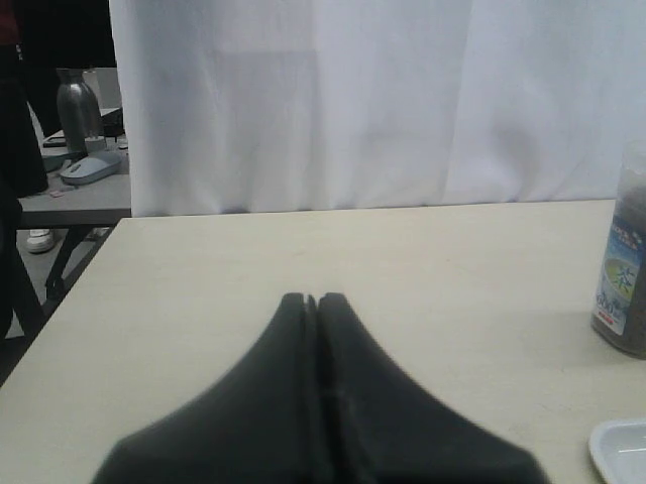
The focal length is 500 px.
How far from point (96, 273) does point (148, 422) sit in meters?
0.258

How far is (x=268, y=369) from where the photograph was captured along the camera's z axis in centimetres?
8.0

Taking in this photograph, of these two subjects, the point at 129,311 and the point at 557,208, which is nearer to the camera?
the point at 129,311

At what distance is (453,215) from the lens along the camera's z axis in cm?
69.4

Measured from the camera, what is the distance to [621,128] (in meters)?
0.680

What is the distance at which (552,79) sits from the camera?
0.645 meters

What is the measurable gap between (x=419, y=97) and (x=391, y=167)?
102 millimetres

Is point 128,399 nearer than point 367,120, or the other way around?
point 128,399

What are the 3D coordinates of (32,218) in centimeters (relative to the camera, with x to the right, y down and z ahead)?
(-46.9, -0.2, 81.5)

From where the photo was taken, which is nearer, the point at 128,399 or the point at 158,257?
the point at 128,399

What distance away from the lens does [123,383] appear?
0.412 m

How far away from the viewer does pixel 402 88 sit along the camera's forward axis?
2.102ft

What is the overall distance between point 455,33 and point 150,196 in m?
0.456

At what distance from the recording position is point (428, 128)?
2.190ft

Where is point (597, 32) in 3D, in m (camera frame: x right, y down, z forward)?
(0.341, -0.232, 0.622)

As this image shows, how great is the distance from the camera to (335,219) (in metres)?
0.695

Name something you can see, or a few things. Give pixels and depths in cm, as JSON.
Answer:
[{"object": "container", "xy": [628, 273], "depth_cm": 40.6}, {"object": "steel bottle", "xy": [77, 106], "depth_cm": 100.6}]
